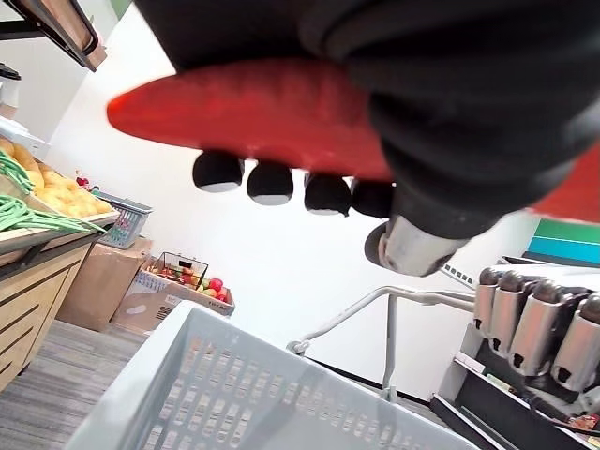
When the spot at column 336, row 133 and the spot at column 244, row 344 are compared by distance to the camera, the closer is the spot at column 336, row 133.
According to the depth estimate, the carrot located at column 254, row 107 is 3.1 in from the camera.
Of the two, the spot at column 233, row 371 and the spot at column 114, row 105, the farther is the spot at column 233, row 371.
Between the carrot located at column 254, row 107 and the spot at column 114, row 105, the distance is 1.7 in.
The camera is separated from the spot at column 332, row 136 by 3.2 in.
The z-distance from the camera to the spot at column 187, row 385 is 10.4 in.
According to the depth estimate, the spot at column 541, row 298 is 5.6 in from the camera.
